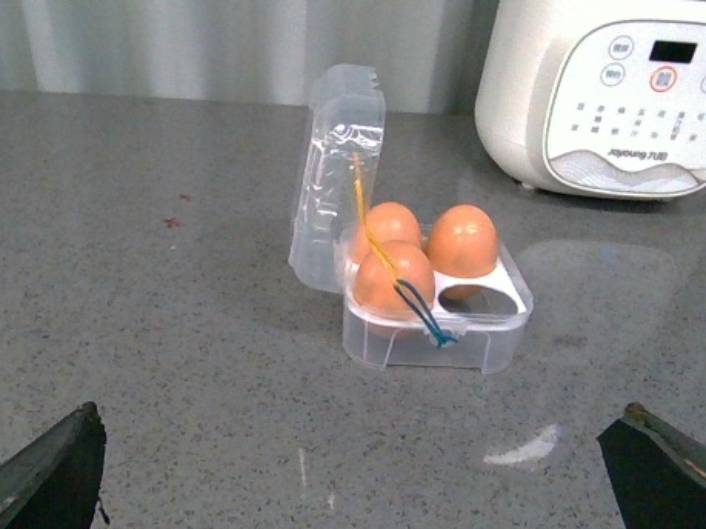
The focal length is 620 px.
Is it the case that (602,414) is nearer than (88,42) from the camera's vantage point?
Yes

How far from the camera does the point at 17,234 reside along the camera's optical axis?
420mm

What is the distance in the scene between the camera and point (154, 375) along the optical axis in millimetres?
305

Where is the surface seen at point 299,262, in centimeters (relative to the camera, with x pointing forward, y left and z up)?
(31.7, 2.8, 0.1)

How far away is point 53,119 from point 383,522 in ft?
1.941

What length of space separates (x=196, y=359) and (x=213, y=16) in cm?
52.2

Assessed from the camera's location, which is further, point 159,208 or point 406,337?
point 159,208

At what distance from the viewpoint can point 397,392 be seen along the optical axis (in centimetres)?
31.4

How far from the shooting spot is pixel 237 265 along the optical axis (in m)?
0.409

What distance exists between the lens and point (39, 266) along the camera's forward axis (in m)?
0.386

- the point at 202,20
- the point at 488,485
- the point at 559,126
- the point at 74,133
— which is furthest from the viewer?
the point at 202,20

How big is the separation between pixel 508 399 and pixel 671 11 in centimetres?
32.5

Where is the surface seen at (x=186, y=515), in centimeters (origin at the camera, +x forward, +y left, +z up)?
(23.6, 6.6, -10.1)

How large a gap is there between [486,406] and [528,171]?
293mm

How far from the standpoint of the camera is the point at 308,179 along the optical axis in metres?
0.289

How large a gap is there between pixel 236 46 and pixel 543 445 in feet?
1.963

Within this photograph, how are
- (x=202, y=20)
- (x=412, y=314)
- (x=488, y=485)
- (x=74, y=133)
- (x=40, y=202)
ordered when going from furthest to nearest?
(x=202, y=20)
(x=74, y=133)
(x=40, y=202)
(x=412, y=314)
(x=488, y=485)

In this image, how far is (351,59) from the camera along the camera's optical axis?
0.743 meters

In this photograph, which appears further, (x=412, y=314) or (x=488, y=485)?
(x=412, y=314)

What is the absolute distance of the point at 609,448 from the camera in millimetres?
103

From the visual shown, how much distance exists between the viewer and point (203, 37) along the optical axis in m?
0.721

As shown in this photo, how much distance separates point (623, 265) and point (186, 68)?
53.5cm

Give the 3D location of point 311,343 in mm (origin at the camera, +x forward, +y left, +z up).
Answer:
(342, 24, -45)
